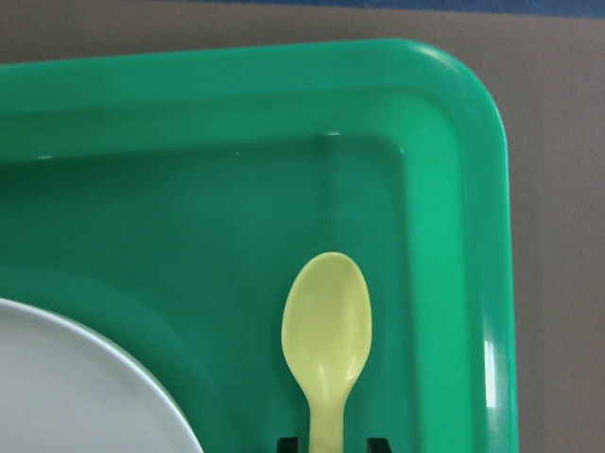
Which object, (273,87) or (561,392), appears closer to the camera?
(273,87)

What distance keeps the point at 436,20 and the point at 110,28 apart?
11.8 cm

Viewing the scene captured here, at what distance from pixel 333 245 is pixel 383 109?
0.053m

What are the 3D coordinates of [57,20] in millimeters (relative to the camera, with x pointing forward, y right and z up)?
(154, -87, 74)

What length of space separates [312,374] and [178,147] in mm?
93

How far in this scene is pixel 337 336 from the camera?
0.495ft

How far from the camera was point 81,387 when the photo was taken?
157 millimetres

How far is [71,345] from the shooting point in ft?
0.503

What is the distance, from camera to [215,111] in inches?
5.45

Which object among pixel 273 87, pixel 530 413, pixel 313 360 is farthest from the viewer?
pixel 530 413

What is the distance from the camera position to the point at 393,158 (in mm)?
165

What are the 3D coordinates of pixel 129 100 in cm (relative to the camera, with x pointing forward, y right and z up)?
(12.8, -5.0, 3.8)

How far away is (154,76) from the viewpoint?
0.128 m

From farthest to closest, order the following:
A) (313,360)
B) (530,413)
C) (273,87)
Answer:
(530,413) → (313,360) → (273,87)

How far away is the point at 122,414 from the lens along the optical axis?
15.8 cm

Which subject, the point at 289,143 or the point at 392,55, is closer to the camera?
the point at 392,55

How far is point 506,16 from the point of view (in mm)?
164

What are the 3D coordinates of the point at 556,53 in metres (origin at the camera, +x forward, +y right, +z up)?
(0.166, 0.096, 0.067)

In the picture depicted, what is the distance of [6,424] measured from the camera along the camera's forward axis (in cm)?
15.8

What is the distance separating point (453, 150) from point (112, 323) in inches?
5.28

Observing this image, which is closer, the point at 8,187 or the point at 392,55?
the point at 392,55

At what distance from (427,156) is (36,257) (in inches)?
5.69

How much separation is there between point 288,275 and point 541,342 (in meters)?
0.104
